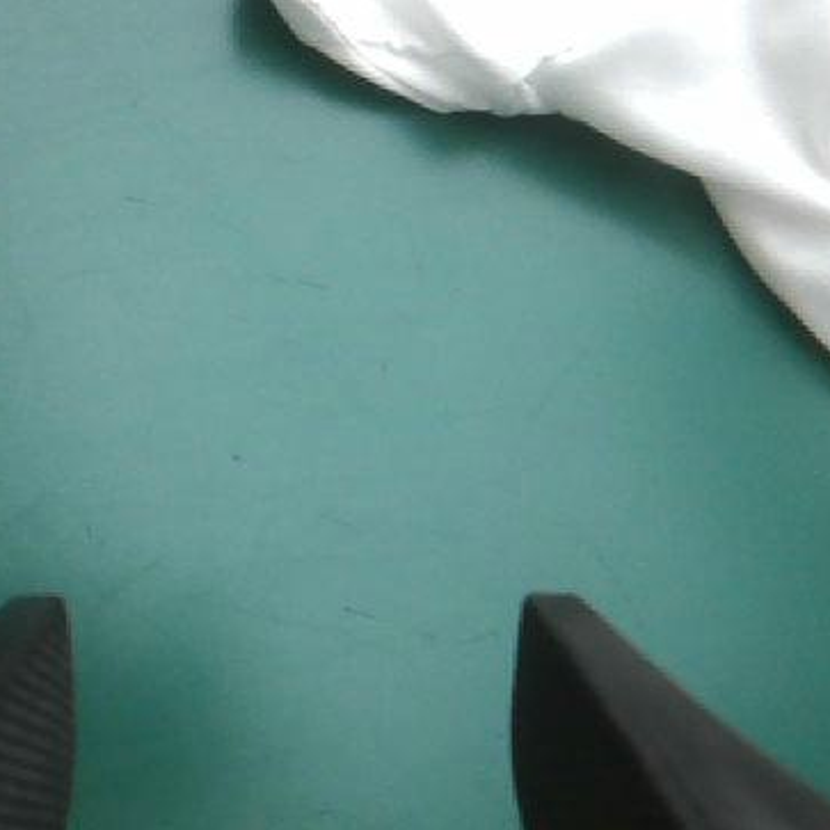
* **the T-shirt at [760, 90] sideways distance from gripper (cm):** right 11
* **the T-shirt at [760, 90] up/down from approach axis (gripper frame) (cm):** up 4
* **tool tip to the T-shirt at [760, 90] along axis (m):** 0.17
